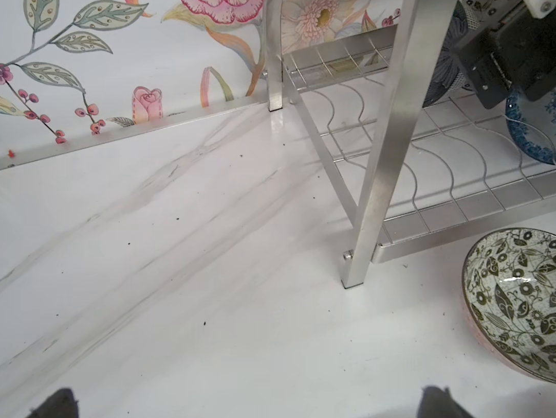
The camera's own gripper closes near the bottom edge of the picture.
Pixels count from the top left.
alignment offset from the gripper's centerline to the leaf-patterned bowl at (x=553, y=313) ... 27 centimetres to the right, then 12 centimetres down
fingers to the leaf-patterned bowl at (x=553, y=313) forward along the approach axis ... 17 centimetres
